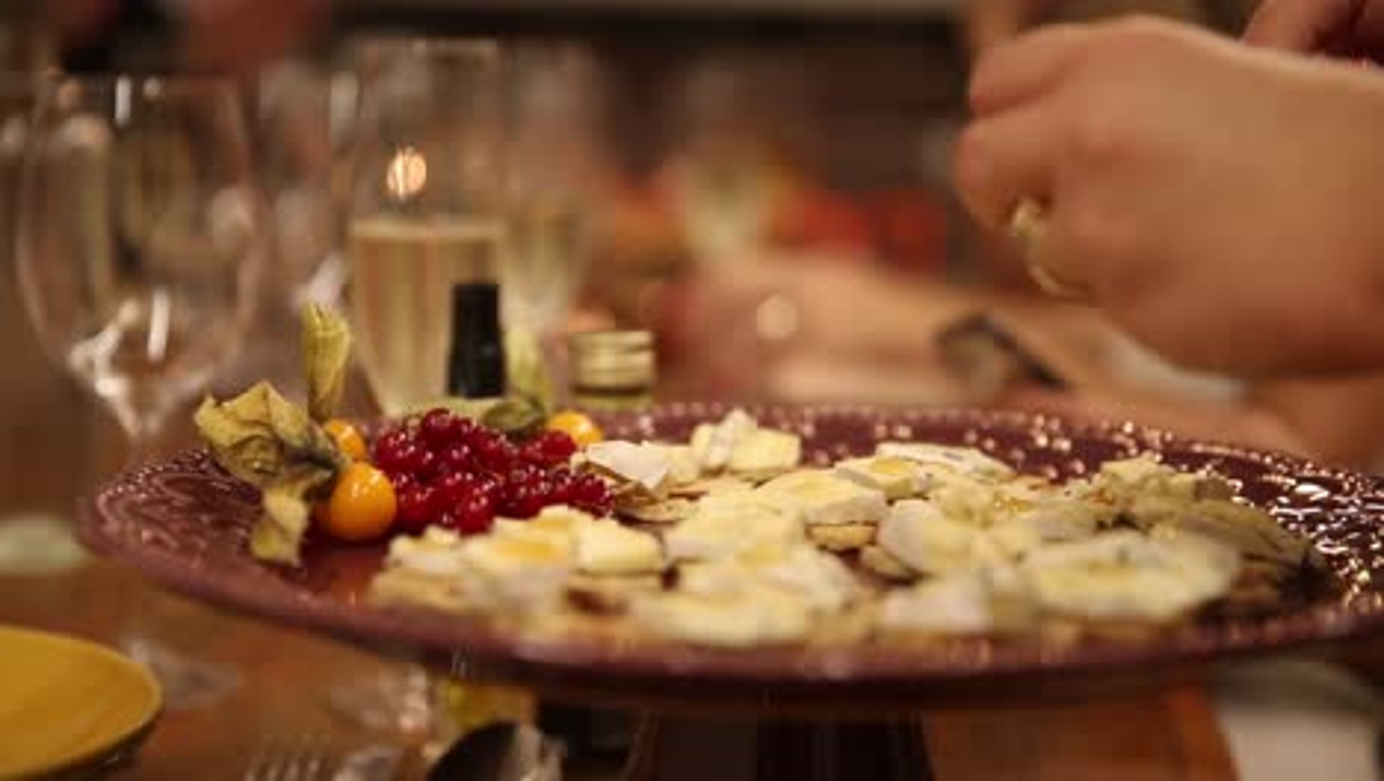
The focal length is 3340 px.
Q1. Width of the champagne flute at (415, 252) please. Round it. Use a full sentence.
A1. To grasp the champagne flute at (415, 252), the gripper must open about 2 in.

Q2. Width of the wine glass at (140, 267) please. Round it. Use a full sentence.
A2. To grasp the wine glass at (140, 267), the gripper must open about 3 in.

Q3. I'm wondering how far the dark glass bottle at (477, 341) is from the sliced cheese appetizer at (1131, 575). Round it. Use a full sentence.
A3. The sliced cheese appetizer at (1131, 575) and the dark glass bottle at (477, 341) sit about 12 in from each other.

Q4. Sanity check: how long is the wine glass at (140, 267) really? Round it. Use a full sentence.
A4. From one end to the other, the wine glass at (140, 267) is roughly 8 in.

Q5. how long the champagne flute at (415, 252) is? Round it. Use a full sentence.
A5. The longest measurement of the champagne flute at (415, 252) is around 9 in.

Q6. What would a ruler say the sliced cheese appetizer at (1131, 575) is, lengthwise? Round it. Use a full sentence.
A6. At its longest, the sliced cheese appetizer at (1131, 575) measures roughly 2 in.

Q7. Which of the sliced cheese appetizer at (1131, 575) or the champagne flute at (415, 252) is the shorter distance from the camera? Use a full sentence.
A7. Between the sliced cheese appetizer at (1131, 575) and the champagne flute at (415, 252), the one more in the foreground is the sliced cheese appetizer.

